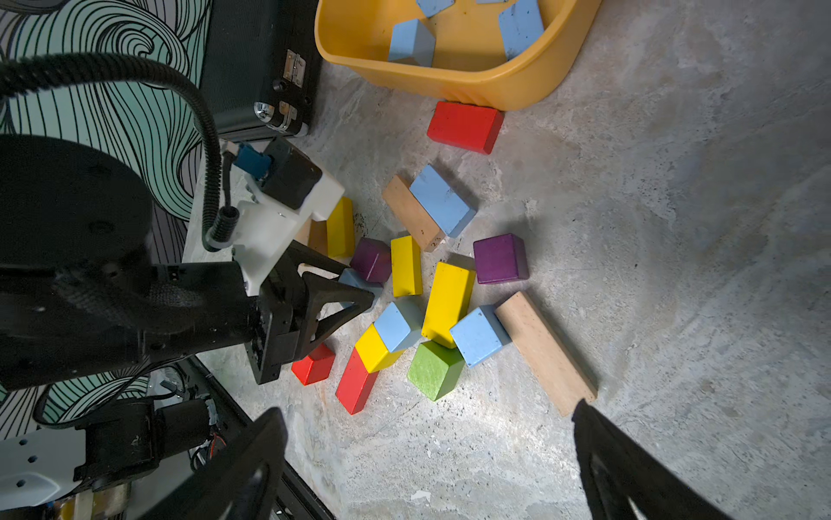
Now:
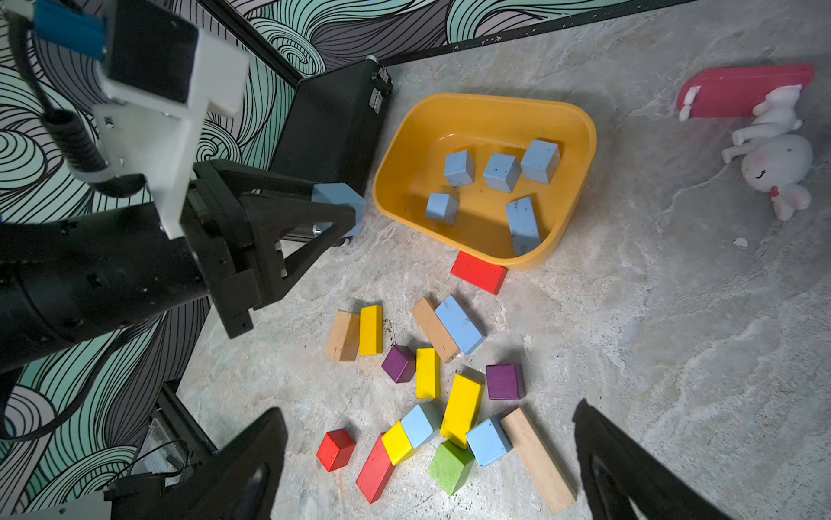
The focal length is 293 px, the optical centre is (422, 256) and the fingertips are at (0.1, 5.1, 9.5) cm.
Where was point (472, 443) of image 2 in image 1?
[458, 339]
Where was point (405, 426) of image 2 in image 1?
[379, 328]
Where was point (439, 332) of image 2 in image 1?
[416, 214]
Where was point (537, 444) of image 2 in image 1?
[544, 334]
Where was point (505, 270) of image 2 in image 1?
[499, 115]
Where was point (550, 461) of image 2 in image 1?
[561, 352]
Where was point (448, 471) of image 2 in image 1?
[430, 374]
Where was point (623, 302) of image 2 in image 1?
[678, 124]
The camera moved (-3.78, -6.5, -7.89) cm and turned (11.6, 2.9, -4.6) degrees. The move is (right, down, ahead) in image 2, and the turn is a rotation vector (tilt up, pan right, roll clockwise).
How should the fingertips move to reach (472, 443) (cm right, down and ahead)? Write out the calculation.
Same point in image 1: (458, 339)
Lens distortion: small
Corrected for the turn = (458, 339) rotated by (-11.6, -2.9, 4.6) degrees = (436, 410)
Disparity in x = 436 - 472 = -36 px
Pixels from centre = 436 - 422 = 14 px
Depth = (focal length * move right - pixels from centre * move ahead) / disparity = (293 * (-3.78) - 14 * (-7.89)) / (-36) = (-1107.54 - (-110.46)) / (-36) = -997.08 / (-36) = 27.7 cm
Right of the camera ≈ 4.8 cm
Down from the camera ≈ 16.4 cm
From the fingertips = (right, down, depth) - fingertips = (4.8, 16.4, 27.7) - (0.1, 5.1, 9.5) = (4.7, 11.3, 18.2) cm
Would the fingertips close on that exact spot? no
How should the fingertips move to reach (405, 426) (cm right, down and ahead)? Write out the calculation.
Same point in image 1: (379, 328)
Lens distortion: small
Corrected for the turn = (379, 328) rotated by (-11.6, -2.9, 4.6) degrees = (351, 391)
Disparity in x = 351 - 405 = -54 px
Pixels from centre = 351 - 422 = -71 px
Depth = (focal length * move right - pixels from centre * move ahead) / disparity = (293 * (-3.78) - (-71) * (-7.89)) / (-54) = (-1107.54 - 560.19) / (-54) = -1667.73 / (-54) = 30.9 cm
Right of the camera ≈ -1.8 cm
Down from the camera ≈ 16.7 cm
From the fingertips = (right, down, depth) - fingertips = (-1.8, 16.7, 30.9) - (0.1, 5.1, 9.5) = (-1.9, 11.6, 21.4) cm
Would the fingertips close on that exact spot? no
